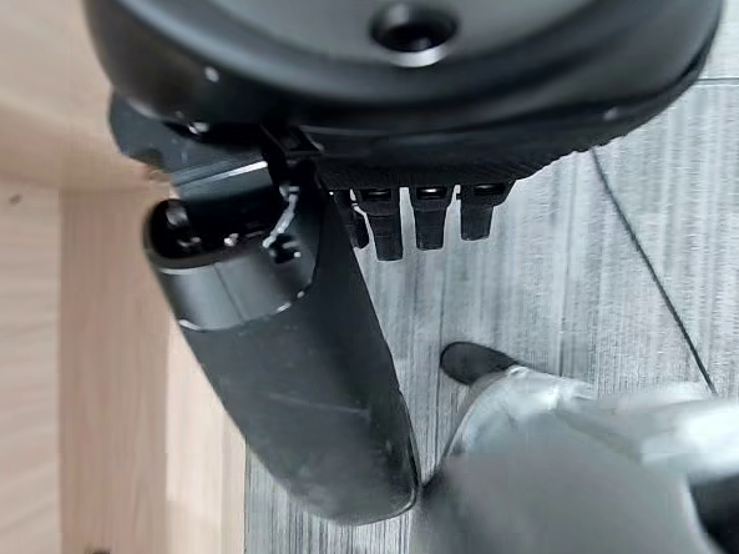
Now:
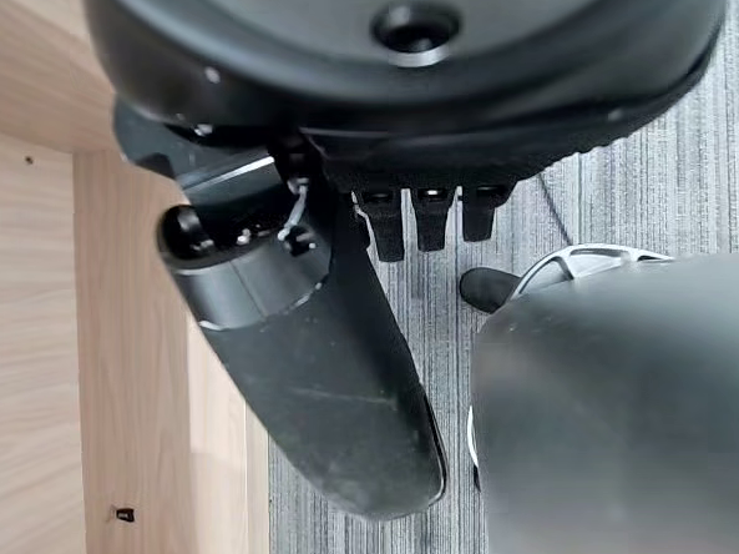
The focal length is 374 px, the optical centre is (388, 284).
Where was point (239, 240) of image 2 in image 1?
moved
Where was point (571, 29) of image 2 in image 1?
on the gripper
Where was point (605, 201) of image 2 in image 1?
[590, 277]
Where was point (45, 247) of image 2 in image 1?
[29, 284]
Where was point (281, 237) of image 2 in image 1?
moved
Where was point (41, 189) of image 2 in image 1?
[28, 227]
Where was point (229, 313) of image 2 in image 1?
moved
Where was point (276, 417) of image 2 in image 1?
on the gripper
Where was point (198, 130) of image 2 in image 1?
on the gripper
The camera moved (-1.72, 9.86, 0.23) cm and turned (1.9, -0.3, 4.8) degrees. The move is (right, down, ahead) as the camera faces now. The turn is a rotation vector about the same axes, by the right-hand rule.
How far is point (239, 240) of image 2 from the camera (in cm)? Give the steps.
In image 1: it moved, so can't triangulate
Depth ≈ 6.3 cm
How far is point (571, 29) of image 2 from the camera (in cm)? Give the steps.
In image 1: it moves with the camera, so can't triangulate
Depth ≈ 4.3 cm
